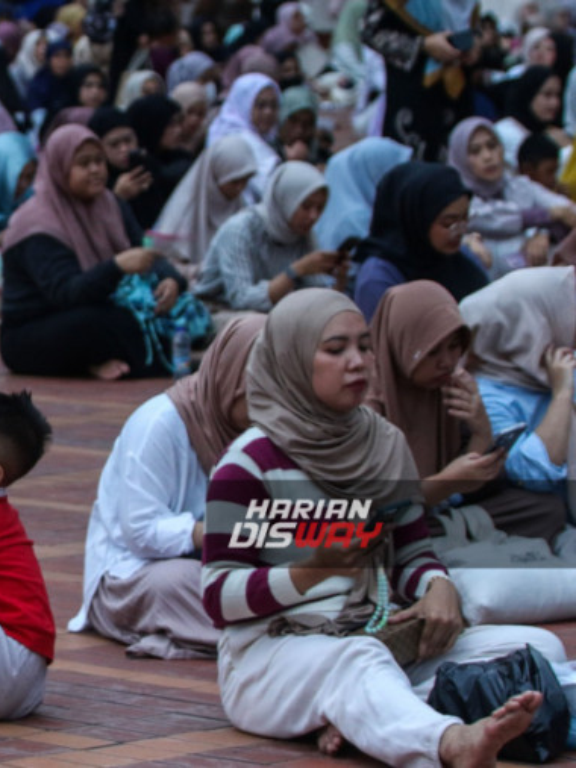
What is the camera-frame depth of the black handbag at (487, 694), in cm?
896.9
